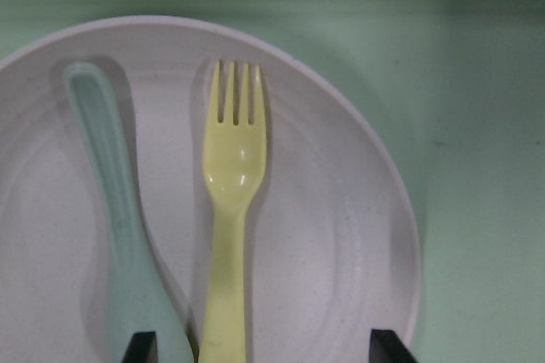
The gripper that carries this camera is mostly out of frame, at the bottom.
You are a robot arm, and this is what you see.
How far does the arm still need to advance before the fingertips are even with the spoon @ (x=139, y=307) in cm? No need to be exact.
4 centimetres.
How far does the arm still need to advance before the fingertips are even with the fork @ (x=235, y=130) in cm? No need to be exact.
3 centimetres.
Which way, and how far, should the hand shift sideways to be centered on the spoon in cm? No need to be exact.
5 centimetres to the left.
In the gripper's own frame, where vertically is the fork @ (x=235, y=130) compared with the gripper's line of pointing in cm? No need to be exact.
8 centimetres up.
